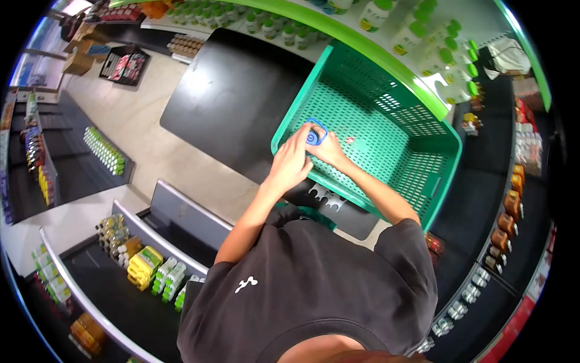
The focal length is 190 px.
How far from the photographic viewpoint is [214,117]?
2.475 feet

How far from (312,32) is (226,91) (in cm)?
47.0

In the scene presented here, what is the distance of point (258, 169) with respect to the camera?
2.656 ft

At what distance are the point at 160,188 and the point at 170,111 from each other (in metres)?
0.913

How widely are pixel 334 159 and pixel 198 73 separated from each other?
2.465 feet

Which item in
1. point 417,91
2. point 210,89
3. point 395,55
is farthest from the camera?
point 210,89

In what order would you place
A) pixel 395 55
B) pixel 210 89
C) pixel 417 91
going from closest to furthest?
pixel 395 55 → pixel 417 91 → pixel 210 89

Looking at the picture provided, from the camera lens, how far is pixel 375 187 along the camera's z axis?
0.409 metres

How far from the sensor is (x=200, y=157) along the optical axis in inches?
53.59

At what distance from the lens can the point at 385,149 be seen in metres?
0.743

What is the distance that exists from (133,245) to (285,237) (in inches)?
40.85

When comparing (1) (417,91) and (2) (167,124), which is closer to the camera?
(1) (417,91)

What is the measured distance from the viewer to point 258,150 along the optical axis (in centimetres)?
79.5

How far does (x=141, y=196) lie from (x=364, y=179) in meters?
1.940

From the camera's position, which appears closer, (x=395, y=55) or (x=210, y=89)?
(x=395, y=55)

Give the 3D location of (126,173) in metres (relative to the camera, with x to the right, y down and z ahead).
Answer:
(-1.576, -0.064, 1.439)

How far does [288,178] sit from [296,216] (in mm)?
213

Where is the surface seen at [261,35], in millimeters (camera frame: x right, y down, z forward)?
(-84, -678, 679)

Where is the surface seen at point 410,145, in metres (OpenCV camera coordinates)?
(0.638, -0.169, 0.726)

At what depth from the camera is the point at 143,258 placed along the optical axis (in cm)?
76.9

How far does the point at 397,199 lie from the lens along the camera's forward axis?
0.386m

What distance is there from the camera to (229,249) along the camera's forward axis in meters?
0.402

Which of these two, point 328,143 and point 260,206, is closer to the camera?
point 260,206
